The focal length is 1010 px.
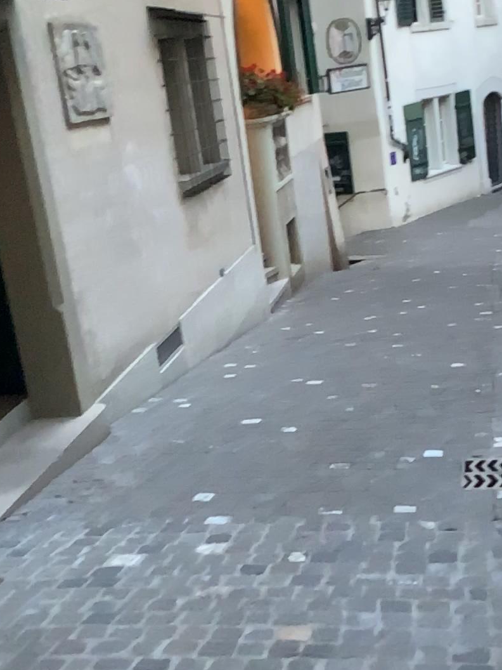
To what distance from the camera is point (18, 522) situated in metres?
4.38

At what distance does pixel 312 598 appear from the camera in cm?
326

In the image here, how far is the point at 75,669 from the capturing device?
114 inches

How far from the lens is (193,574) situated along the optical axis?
11.7 ft
